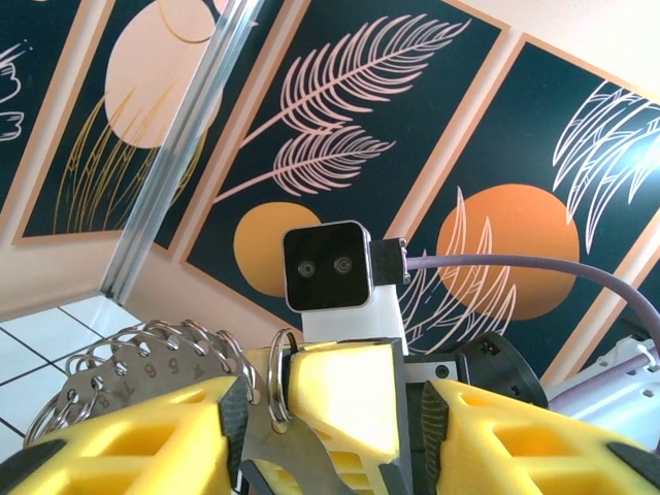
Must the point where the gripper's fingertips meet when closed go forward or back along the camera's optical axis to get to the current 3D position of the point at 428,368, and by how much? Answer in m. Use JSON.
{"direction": "forward", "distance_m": 0.089}

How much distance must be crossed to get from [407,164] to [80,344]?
58.3 cm

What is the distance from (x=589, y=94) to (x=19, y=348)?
35.35 inches

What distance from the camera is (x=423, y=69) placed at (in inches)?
26.45

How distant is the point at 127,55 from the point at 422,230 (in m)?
0.519

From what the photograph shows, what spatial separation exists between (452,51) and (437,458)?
0.705m

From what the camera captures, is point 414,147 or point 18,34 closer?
point 18,34

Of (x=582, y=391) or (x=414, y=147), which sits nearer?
(x=582, y=391)

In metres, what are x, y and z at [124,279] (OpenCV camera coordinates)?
(-0.401, 0.059, 0.798)

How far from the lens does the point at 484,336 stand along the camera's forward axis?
25.5cm

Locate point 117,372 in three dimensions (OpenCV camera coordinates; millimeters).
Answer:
(-64, 37, 122)

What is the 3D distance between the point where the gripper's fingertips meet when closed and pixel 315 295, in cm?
10.6

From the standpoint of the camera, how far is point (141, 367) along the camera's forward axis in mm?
120

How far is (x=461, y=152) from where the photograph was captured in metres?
0.676

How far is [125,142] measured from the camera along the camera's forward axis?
0.645 meters

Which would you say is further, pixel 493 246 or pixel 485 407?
pixel 493 246

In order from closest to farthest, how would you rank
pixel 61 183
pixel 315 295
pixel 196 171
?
pixel 315 295, pixel 61 183, pixel 196 171

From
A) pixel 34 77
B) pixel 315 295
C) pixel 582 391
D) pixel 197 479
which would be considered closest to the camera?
pixel 197 479

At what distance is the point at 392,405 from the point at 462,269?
62.0cm

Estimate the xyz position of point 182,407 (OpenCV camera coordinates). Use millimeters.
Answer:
(-27, 29, 75)

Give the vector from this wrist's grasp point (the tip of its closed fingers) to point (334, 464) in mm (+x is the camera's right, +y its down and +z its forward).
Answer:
(0, 25, 19)

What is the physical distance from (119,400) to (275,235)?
0.636 metres

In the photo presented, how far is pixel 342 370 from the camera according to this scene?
0.113 metres

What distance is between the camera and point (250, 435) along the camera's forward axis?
0.361ft

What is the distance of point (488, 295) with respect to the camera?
69.5cm

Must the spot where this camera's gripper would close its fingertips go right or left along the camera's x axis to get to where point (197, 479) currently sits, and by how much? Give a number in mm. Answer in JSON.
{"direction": "left", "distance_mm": 23}

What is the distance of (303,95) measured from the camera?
714 millimetres
